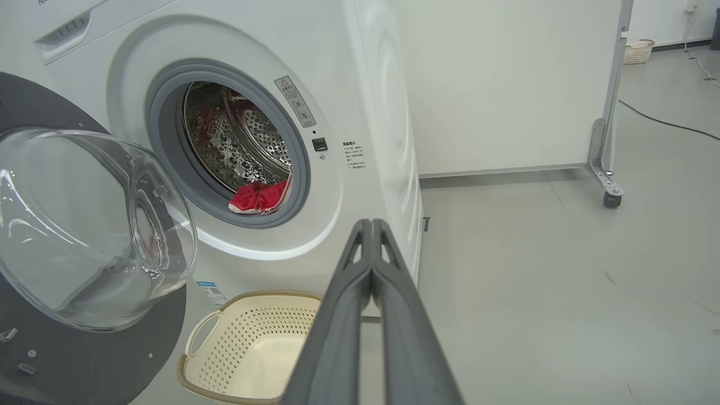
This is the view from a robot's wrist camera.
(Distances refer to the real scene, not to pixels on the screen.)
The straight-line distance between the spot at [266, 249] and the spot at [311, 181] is 221 mm.
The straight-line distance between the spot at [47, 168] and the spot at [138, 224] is 112 mm.
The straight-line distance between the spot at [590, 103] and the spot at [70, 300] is 1156 mm.
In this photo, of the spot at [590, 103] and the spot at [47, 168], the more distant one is the spot at [590, 103].
